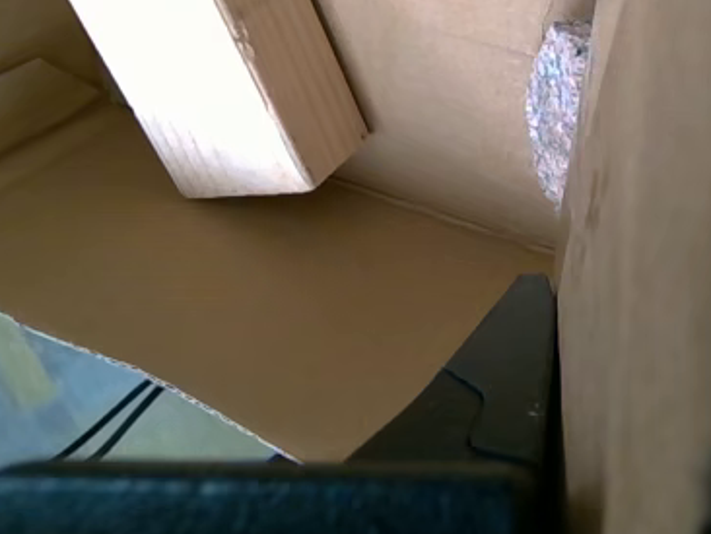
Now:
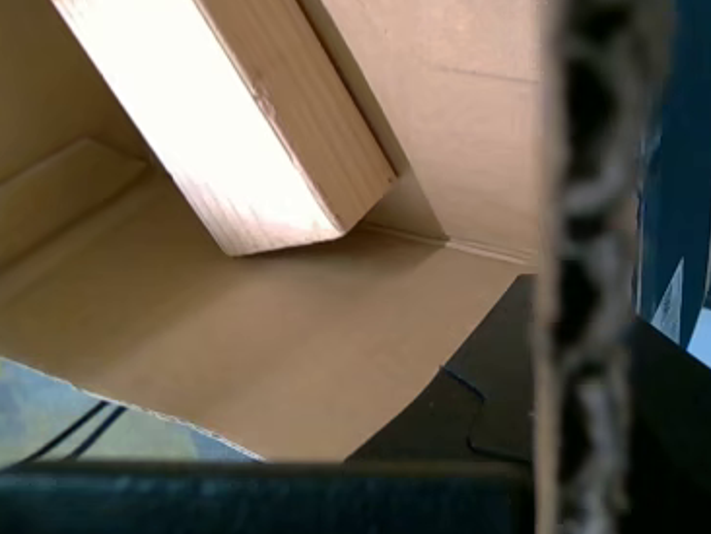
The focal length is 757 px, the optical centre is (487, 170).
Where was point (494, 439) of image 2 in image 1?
on the gripper
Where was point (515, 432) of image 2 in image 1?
on the gripper
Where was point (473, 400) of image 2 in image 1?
on the gripper
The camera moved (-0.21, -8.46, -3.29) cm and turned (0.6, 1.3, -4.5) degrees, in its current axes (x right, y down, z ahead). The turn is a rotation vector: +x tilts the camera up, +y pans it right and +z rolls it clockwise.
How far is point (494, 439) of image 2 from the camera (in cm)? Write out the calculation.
Same point in image 1: it moves with the camera, so can't triangulate
Estimated depth: about 6.0 cm
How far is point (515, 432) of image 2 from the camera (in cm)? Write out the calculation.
Same point in image 1: it moves with the camera, so can't triangulate
Estimated depth: about 6.2 cm
